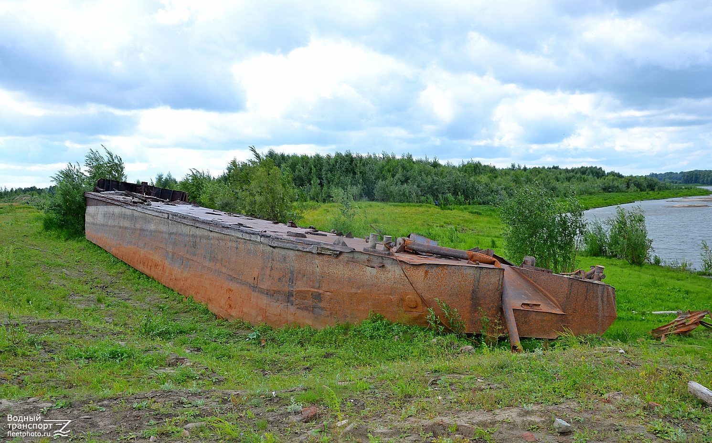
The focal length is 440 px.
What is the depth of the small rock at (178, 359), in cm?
560.9
